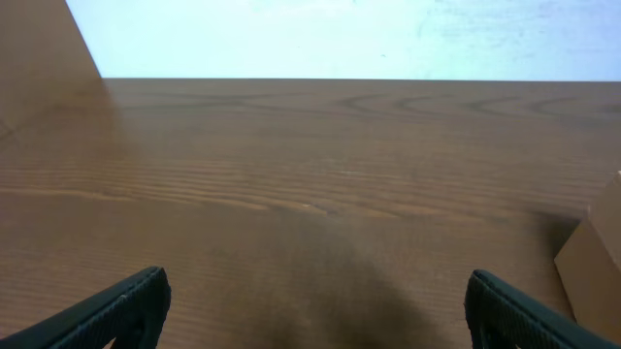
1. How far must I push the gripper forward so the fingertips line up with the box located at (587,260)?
105 mm
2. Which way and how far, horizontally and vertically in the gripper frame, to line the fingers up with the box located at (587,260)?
Right 199 mm; down 82 mm
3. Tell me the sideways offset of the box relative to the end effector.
Right 199 mm
